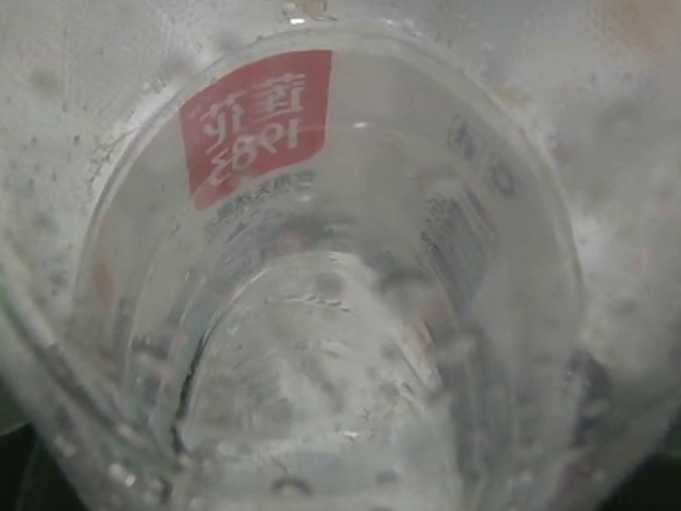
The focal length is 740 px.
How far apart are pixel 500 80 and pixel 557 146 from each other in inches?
1.30

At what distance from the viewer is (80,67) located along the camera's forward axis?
0.853ft

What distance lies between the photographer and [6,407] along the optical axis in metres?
0.080

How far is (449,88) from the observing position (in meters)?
0.277

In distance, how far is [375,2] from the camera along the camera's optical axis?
275 mm

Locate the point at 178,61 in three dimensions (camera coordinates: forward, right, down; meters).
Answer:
(0.267, -0.059, -0.071)

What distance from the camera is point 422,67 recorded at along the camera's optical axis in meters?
0.276

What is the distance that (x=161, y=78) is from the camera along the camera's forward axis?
0.871 ft

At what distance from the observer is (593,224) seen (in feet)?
0.912

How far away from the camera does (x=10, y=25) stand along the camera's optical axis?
0.846ft

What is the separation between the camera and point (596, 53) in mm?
283

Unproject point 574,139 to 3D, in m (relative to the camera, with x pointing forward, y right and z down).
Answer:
(0.282, 0.089, -0.045)

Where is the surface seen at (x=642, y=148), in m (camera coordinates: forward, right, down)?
(0.283, 0.115, -0.041)
